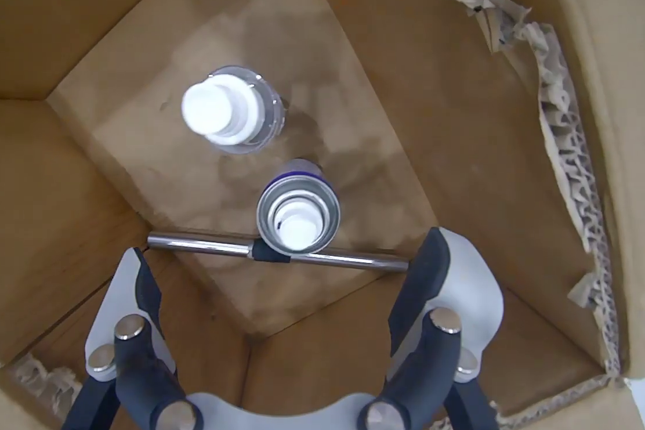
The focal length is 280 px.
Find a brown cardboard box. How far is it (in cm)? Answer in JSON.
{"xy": [30, 232], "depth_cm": 15.8}
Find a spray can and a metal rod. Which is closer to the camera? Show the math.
Spray can: at (298, 212), depth ≈ 12.8 cm
Metal rod: at (179, 241), depth ≈ 24.0 cm
Comparison: 12.8 < 24.0
Closer to the camera: spray can
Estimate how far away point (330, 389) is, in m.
0.202
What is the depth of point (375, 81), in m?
0.191
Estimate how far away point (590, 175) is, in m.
0.073
